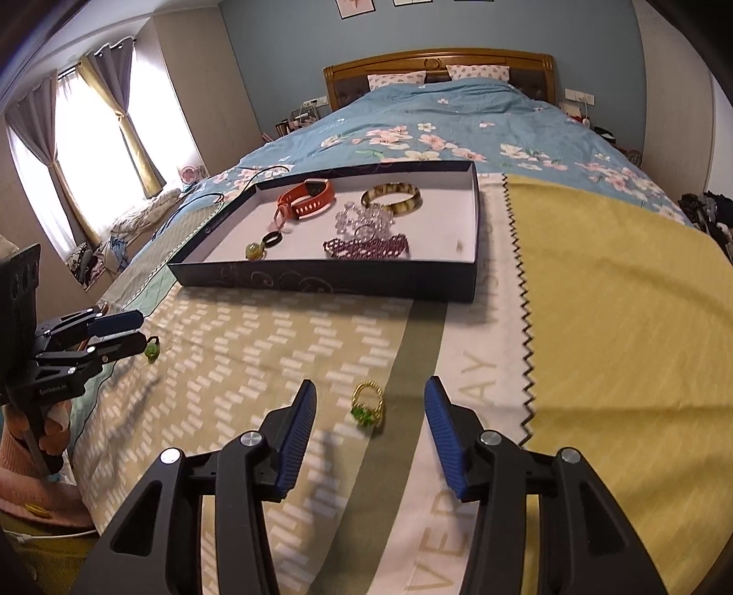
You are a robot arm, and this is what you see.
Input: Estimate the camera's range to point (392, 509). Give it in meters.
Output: 0.100
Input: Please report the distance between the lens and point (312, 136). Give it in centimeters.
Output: 102.3
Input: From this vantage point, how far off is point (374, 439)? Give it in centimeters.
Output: 12.4
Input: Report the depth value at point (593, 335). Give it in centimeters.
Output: 12.8
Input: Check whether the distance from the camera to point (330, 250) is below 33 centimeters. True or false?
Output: True
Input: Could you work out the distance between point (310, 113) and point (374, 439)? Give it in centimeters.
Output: 276.0
